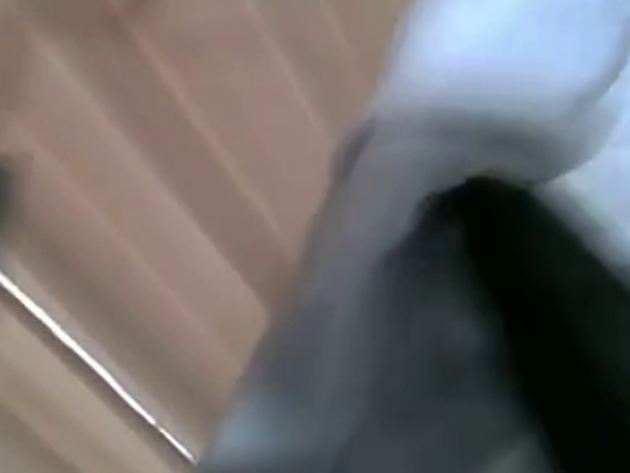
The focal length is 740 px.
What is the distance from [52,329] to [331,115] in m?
0.355

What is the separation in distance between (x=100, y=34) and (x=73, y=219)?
0.568 feet

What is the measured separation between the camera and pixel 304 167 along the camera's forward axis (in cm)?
78.1

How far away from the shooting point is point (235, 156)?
72.2 cm

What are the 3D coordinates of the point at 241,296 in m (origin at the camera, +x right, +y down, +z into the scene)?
(-0.084, 0.065, 0.814)

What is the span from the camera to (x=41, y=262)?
659 mm

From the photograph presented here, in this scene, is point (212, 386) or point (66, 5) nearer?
point (66, 5)

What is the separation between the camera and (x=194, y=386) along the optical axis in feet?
2.758

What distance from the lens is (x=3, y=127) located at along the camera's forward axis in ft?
1.908

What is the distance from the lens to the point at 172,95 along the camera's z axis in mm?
656

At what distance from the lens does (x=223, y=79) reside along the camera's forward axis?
2.217 ft

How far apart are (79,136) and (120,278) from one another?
16.0cm

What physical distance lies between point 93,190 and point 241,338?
279 millimetres

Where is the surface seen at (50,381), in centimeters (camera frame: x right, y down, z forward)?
(-27.2, 15.0, 72.6)

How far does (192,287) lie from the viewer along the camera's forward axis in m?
0.769

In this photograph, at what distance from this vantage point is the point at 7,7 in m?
0.537

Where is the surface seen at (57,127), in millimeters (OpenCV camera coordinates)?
(-224, -95, 608)

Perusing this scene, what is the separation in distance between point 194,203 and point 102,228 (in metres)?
0.096

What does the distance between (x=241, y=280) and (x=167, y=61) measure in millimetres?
266
